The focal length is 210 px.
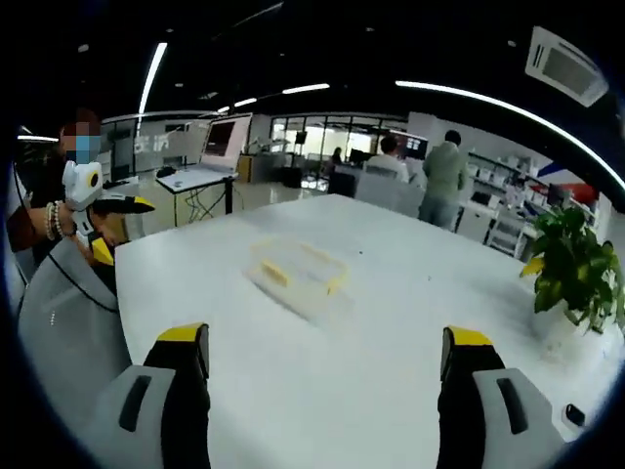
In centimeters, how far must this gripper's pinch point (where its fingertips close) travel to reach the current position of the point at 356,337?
21.5

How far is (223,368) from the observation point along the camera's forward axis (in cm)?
21.6

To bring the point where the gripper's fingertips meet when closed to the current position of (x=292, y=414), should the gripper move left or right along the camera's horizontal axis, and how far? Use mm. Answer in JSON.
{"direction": "left", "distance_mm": 45}

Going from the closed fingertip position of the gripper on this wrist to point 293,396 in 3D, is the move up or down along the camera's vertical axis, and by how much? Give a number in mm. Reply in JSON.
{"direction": "down", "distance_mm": 142}

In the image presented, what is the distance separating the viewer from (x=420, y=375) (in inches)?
9.23

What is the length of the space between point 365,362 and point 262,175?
5.674 m

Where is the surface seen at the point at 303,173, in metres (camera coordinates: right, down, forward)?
(-0.495, -1.814, 5.619)

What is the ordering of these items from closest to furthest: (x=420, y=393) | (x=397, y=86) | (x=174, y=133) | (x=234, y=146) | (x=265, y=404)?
(x=265, y=404) → (x=420, y=393) → (x=234, y=146) → (x=397, y=86) → (x=174, y=133)

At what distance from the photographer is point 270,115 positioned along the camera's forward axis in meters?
6.291

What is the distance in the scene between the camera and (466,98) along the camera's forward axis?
3.148m

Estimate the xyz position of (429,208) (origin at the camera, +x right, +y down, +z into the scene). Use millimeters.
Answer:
(1270, -344, 2179)

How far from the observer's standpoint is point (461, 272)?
1.781 ft

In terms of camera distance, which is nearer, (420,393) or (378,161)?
(420,393)

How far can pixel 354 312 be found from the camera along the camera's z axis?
0.365m

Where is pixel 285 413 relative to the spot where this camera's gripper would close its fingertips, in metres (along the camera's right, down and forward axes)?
(-0.053, 0.152, 0.048)

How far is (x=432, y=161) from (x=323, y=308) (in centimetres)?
243.0

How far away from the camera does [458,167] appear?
1.897 m

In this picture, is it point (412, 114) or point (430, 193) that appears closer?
point (430, 193)

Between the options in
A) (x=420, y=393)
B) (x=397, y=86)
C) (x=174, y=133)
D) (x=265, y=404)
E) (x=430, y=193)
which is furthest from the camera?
(x=174, y=133)

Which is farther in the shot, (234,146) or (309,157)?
(309,157)

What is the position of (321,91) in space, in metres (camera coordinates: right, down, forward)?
(0.027, -4.221, 4.881)

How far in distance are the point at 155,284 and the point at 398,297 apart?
0.526m

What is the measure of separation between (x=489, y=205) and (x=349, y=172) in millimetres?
3704

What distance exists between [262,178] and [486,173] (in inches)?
237.30

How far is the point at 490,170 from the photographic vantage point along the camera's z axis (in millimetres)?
3730

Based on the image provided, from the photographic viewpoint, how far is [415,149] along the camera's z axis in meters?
2.916

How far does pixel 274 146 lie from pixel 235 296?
6282mm
